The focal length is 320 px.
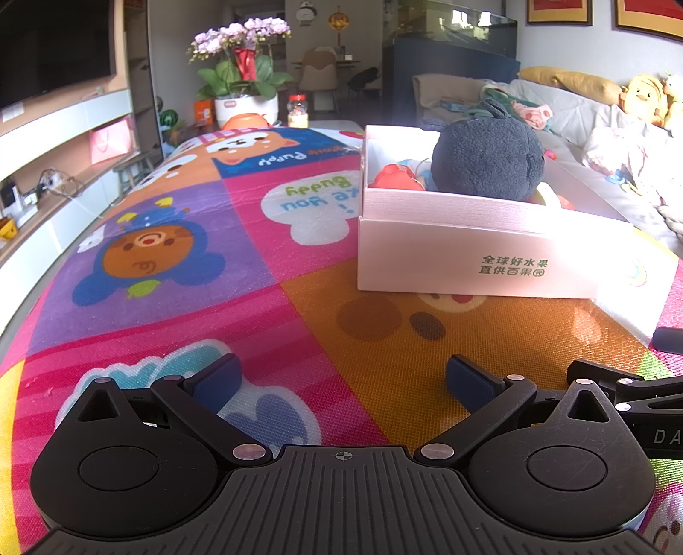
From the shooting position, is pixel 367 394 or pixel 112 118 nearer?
pixel 367 394

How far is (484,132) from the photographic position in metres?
0.183

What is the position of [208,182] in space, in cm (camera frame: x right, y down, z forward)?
(-15.1, -11.1, 32.9)

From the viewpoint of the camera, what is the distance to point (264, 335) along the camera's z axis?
17.1 cm

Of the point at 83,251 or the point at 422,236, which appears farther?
the point at 83,251

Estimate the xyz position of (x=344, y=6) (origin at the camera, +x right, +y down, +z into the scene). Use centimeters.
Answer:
(3.9, -453.3, 380.5)

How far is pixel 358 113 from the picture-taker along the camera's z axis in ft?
11.156

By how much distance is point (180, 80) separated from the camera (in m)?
2.624

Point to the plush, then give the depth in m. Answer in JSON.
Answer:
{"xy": [487, 158], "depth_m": 0.183}

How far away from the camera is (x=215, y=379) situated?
0.114 metres

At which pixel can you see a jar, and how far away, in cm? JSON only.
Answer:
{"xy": [298, 111], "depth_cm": 112.4}

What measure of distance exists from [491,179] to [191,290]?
215 millimetres

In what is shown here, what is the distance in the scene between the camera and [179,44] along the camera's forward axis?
2.457 m

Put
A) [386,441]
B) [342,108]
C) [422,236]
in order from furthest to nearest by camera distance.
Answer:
1. [342,108]
2. [422,236]
3. [386,441]

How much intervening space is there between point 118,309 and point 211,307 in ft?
0.232

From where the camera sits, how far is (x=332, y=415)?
13.3 centimetres

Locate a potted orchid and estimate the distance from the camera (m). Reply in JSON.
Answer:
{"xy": [243, 73], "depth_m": 0.974}

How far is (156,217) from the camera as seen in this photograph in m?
0.273

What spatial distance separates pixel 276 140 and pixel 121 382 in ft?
1.351

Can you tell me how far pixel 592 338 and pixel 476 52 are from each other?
7.587 ft
